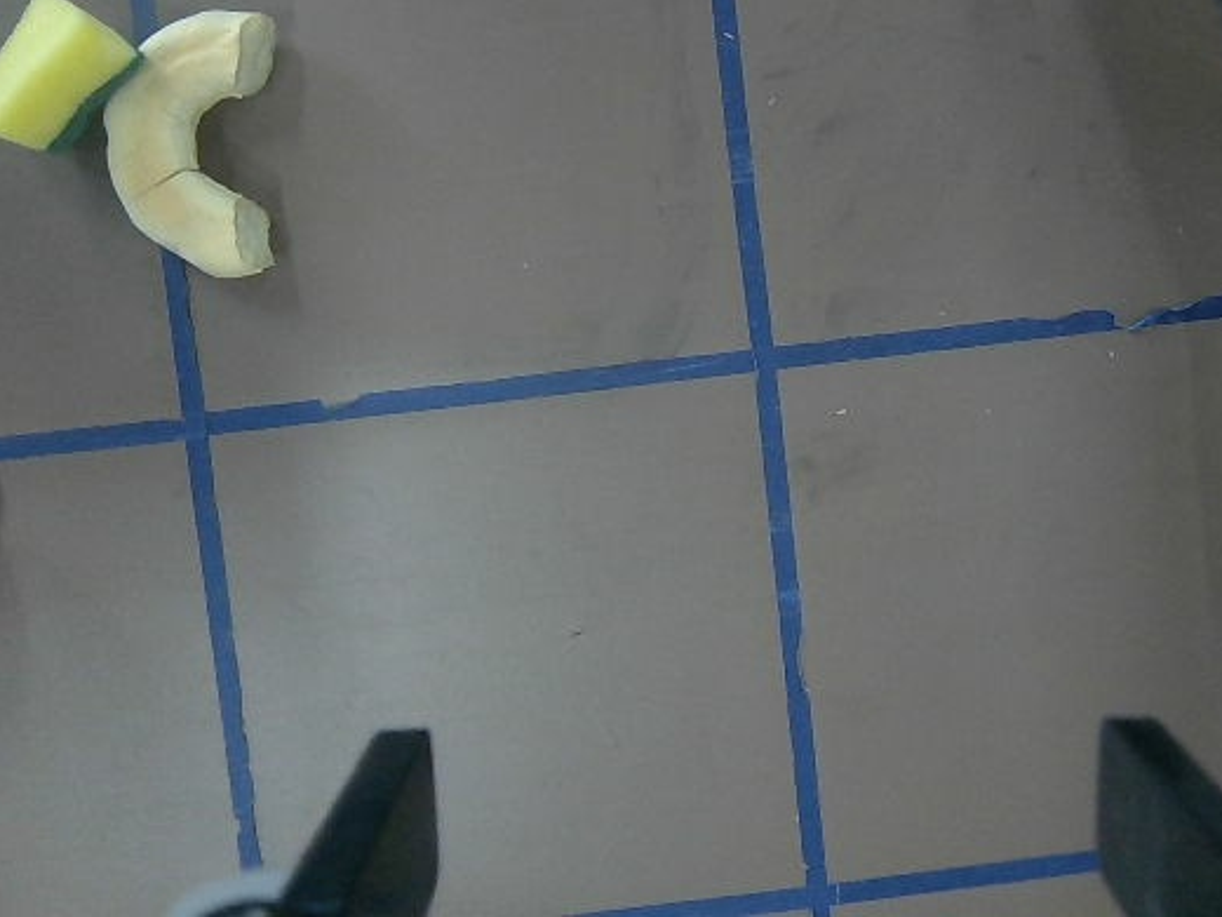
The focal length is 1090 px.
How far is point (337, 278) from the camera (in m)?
0.47
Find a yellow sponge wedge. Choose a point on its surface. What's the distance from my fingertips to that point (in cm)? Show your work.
Where the fingertips would meet: pixel (762, 754), depth ≈ 16.0 cm
Yellow sponge wedge: pixel (52, 69), depth ≈ 40.9 cm
Forward = object depth - fingertip depth = 40.9 - 16.0 = 24.9 cm
Right of the fingertips ≈ -25.1 cm
Down from the fingertips ≈ -16.4 cm
Straight-line distance = √(forward² + right² + down²) = √(24.9² + (-25.1)² + (-16.4)²) = 39.0 cm
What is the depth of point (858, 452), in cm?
47.4
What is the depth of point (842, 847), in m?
0.48
